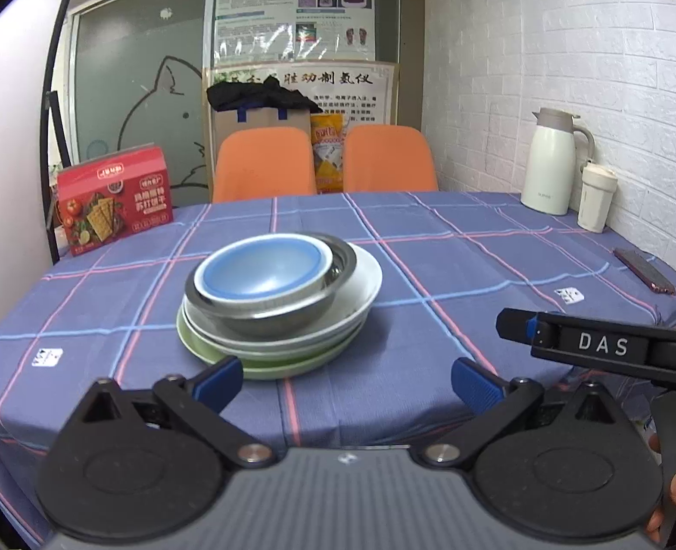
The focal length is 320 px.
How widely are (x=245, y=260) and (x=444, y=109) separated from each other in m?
1.337

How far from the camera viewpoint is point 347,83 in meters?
1.372

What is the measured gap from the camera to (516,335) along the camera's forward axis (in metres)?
0.159

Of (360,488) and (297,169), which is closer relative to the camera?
(360,488)

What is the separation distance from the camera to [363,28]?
48.47 inches

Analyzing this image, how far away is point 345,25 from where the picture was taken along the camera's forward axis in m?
1.213

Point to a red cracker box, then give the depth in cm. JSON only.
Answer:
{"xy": [113, 196], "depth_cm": 46.9}

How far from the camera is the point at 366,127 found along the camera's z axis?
3.638 feet

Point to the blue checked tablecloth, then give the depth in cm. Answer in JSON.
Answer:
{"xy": [426, 235], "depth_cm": 48.8}

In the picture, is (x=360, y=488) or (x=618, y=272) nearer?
(x=360, y=488)

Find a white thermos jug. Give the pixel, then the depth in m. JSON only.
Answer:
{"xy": [553, 160], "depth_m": 0.585}

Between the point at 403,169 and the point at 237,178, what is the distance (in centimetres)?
61.0

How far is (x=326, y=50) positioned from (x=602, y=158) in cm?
129.3

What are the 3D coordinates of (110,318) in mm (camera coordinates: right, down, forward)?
(-257, 47, 292)

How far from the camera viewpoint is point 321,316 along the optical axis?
9.53 inches

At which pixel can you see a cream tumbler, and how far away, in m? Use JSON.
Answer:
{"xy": [596, 196], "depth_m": 0.508}

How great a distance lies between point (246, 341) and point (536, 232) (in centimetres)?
54.7

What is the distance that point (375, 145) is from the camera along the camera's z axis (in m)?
1.118

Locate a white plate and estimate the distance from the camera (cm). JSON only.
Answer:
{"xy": [357, 291], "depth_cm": 26.5}

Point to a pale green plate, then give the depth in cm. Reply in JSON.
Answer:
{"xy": [271, 367], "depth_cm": 22.4}

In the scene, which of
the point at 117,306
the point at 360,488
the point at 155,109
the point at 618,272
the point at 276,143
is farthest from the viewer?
the point at 155,109

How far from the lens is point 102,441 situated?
0.052 metres

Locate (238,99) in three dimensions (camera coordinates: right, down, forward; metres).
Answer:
(-0.430, -0.748, 1.173)
